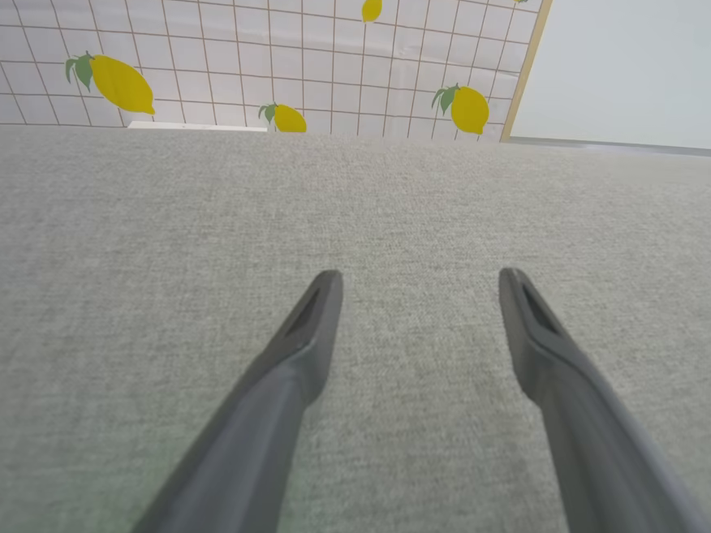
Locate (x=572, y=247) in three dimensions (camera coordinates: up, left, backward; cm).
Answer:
(0.8, -9.3, -16.0)

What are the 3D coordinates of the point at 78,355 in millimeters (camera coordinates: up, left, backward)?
(-22, 68, -106)

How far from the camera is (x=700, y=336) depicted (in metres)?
0.121

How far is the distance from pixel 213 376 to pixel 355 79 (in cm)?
64.7

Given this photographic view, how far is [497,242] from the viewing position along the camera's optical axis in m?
0.159

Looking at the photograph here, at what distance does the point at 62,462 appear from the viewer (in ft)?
0.286

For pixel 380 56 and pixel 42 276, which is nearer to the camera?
pixel 42 276

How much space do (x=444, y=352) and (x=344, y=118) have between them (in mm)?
652

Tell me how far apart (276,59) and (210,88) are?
0.114m

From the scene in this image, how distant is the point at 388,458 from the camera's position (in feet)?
0.292

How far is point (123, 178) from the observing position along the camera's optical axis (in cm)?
17.3

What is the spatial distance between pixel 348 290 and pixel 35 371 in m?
0.081

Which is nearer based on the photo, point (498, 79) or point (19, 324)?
point (19, 324)

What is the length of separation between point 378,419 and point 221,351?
1.75 inches

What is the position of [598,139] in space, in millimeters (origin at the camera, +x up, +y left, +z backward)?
(333, -630, -955)

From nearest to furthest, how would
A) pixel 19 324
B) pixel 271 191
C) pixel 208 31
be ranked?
pixel 19 324 < pixel 271 191 < pixel 208 31

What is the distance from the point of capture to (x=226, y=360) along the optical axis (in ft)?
0.349

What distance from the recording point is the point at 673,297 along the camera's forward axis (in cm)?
13.7

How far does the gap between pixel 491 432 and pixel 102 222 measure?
144 mm

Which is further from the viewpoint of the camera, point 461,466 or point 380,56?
point 380,56

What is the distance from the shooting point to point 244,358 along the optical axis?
4.22 inches

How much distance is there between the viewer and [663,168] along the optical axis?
24.4cm

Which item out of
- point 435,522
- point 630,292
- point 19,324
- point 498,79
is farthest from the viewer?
point 498,79
